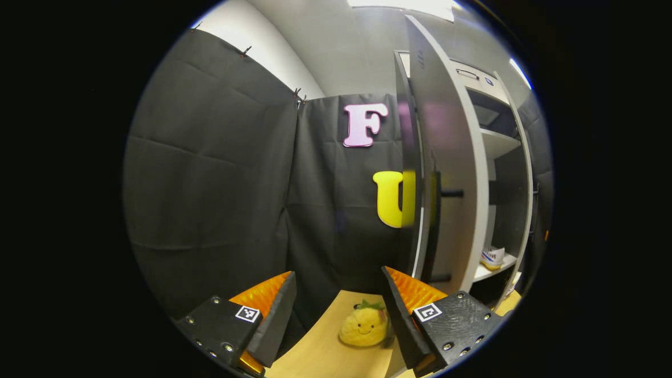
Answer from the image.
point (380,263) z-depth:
1.007 meters
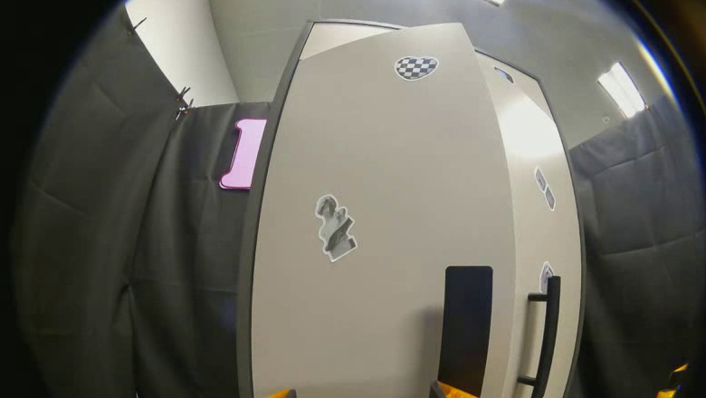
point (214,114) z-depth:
1.249 meters
